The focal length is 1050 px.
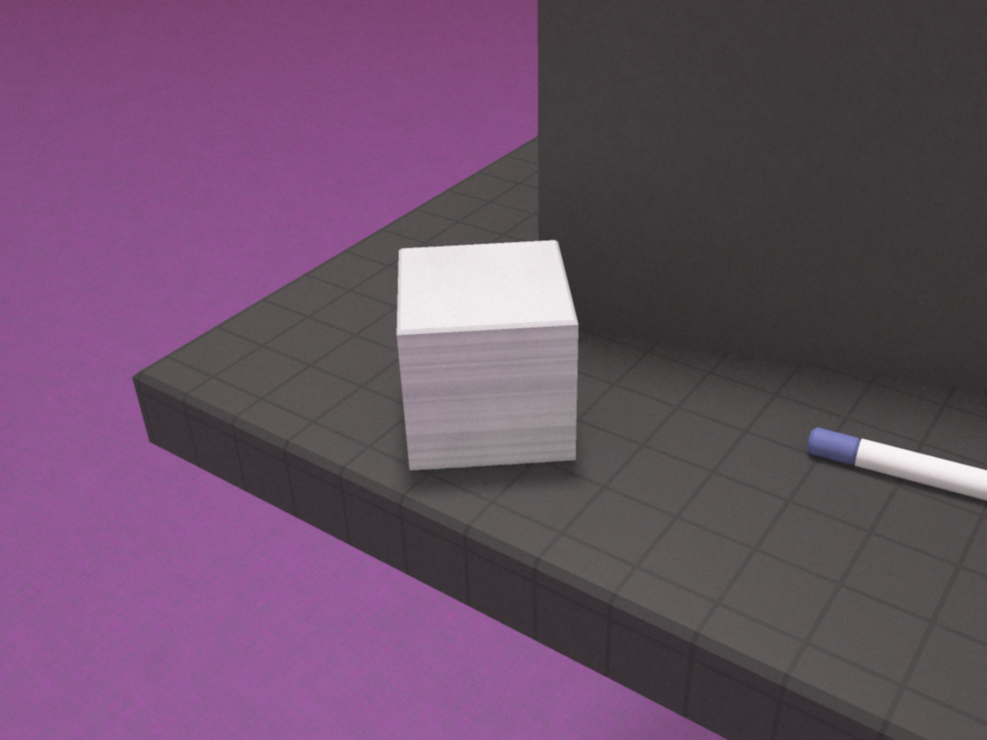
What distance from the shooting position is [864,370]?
0.319 metres

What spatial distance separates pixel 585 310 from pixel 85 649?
1.030 meters

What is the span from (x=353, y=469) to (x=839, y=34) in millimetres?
172

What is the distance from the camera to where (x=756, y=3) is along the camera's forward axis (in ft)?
0.890

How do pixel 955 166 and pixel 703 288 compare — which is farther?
pixel 703 288

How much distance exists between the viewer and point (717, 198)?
0.304m

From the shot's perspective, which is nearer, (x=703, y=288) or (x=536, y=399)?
(x=536, y=399)

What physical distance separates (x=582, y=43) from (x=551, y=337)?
0.088 metres

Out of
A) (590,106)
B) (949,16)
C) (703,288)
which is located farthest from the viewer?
(703,288)

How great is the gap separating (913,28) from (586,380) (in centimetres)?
13.1

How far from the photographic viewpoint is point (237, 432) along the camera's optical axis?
1.016 ft

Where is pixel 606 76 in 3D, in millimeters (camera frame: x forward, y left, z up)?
(295, -32, 83)

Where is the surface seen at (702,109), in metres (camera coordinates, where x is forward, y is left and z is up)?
(0.291, -0.058, 0.072)

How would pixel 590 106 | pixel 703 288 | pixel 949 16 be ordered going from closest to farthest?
pixel 949 16
pixel 590 106
pixel 703 288

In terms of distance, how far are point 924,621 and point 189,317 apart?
1.666m

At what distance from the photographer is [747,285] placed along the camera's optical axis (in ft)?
1.037

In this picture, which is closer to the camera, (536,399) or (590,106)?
(536,399)

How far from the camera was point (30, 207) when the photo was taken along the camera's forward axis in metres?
2.165

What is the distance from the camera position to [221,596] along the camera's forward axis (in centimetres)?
124.3

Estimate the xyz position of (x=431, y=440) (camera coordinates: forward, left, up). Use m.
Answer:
(0.280, 0.017, -0.019)

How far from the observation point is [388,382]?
0.322m

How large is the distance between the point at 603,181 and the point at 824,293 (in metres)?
0.073

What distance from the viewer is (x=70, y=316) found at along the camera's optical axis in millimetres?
1793
